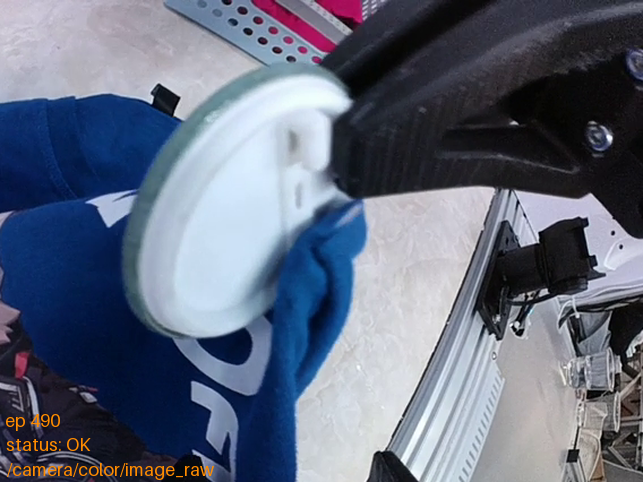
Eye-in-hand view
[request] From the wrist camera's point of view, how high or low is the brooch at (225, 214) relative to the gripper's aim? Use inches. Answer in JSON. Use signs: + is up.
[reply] {"up_in": 2.9}
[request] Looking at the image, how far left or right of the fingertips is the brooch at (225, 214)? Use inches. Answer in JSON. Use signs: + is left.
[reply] {"left_in": 0.2}
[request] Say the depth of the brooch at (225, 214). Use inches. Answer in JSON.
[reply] {"answer_in": 1.6}
